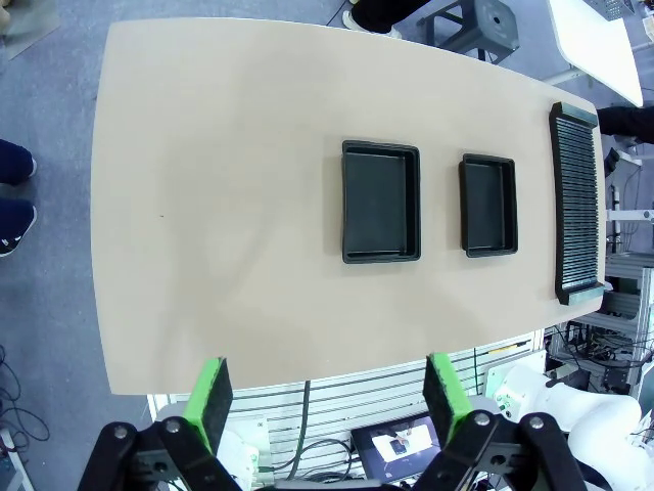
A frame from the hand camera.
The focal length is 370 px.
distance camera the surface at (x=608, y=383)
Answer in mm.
1526 millimetres.
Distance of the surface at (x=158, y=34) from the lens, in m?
0.466 metres.
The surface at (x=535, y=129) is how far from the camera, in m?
0.719 metres.
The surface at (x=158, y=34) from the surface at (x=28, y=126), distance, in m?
1.112 metres.
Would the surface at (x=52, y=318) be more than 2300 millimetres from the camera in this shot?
No.
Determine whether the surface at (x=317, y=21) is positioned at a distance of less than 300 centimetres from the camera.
Yes.
